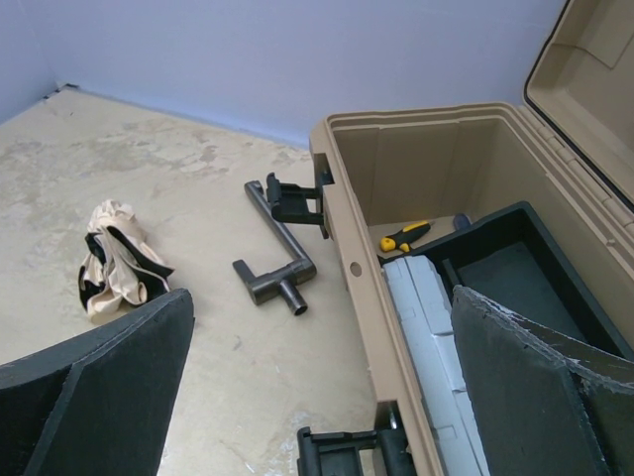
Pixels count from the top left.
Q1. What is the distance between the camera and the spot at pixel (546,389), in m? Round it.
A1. 0.08 meters

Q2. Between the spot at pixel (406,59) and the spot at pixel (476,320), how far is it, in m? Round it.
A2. 0.54 meters

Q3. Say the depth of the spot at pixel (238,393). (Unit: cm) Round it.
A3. 44 centimeters

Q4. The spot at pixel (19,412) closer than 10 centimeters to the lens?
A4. Yep

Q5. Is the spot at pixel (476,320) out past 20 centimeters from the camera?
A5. Nope

